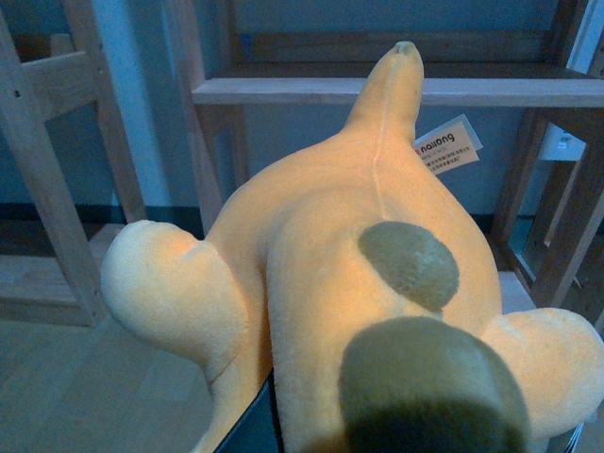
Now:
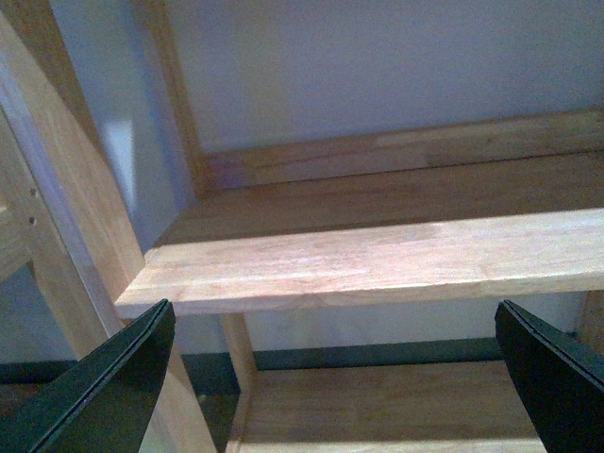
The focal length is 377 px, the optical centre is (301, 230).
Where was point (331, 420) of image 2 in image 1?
hidden
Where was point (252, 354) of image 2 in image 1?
hidden
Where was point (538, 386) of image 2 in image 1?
on the gripper
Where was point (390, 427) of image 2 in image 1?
hidden
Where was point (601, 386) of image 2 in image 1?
on the gripper
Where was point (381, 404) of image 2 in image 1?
hidden
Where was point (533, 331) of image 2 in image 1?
on the gripper
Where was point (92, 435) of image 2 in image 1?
on the gripper
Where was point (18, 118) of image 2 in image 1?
out of view
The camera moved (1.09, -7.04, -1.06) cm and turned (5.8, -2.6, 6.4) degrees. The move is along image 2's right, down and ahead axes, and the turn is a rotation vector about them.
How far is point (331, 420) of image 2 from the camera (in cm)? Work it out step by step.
Same point in image 1: hidden, so can't triangulate
Estimated depth ≈ 65.3 cm
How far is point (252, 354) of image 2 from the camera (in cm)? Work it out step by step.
Same point in image 1: hidden, so can't triangulate
Estimated depth ≈ 75.2 cm
